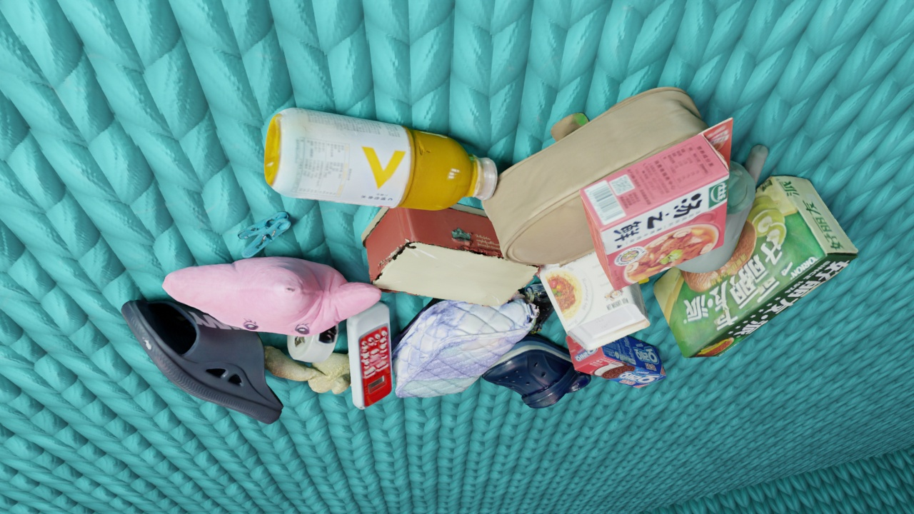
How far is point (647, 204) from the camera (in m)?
0.508
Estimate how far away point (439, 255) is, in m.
0.624
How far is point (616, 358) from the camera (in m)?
0.996
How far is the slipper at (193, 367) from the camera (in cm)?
71.1
